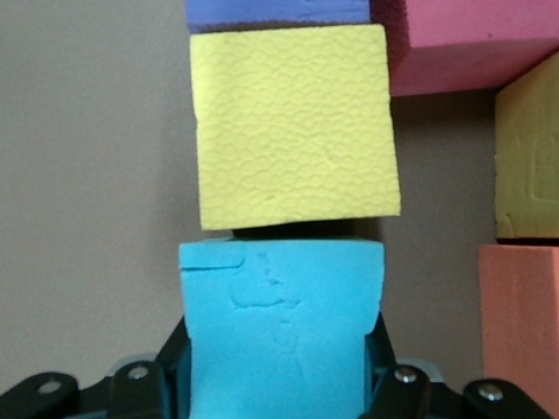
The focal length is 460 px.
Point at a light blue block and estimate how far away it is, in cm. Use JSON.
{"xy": [280, 311], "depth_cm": 13.3}
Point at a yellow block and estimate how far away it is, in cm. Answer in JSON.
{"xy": [293, 102], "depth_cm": 13.8}
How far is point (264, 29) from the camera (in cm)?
14.7
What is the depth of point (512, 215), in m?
0.185
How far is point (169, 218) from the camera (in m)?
0.194
